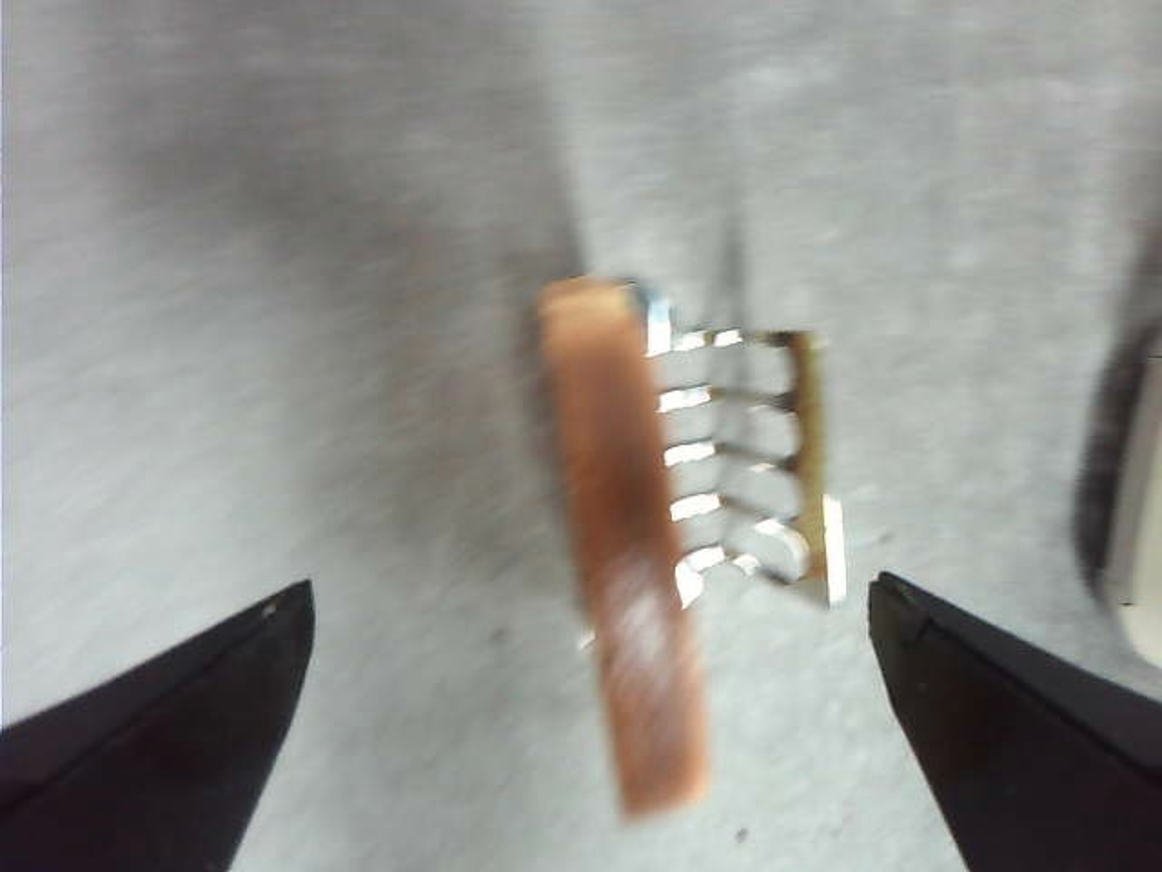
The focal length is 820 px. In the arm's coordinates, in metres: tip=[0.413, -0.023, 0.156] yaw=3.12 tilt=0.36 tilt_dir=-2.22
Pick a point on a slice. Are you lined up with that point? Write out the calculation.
Slice: at (627, 544)
Going straight down, the gripper lands at: (569, 574)
Offset right in the picture ≈ 0.011 m
Offset up in the picture ≈ 0.006 m
Picture right, in the arm's axes = (cos(yaw), sin(yaw)) = (cos(3.12), sin(3.12)) = (-1.000, 0.022)
Picture up, in the arm's axes = (-sin(yaw), cos(yaw)) = (-0.022, -1.000)
Move = offset right × picture right + offset up × picture up = 0.011 × (-1.000, 0.022) + 0.006 × (-0.022, -1.000) = (-0.011, -0.006) m
Goal = tip + move = (0.413, -0.023) + (-0.011, -0.006) = (0.402, -0.029) m
Length of the move = √((-0.011)² + (-0.006)²) = 0.013 m
Lined up (within 0.02 m)? 0.013 < 0.02, so yes
